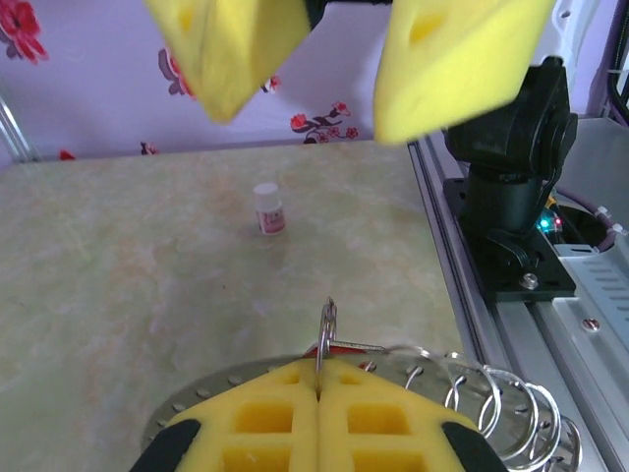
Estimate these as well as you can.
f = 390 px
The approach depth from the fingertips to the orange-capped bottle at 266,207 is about 29.3 cm.
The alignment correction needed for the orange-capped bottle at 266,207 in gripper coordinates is 5.6 cm to the left and 9.7 cm down.
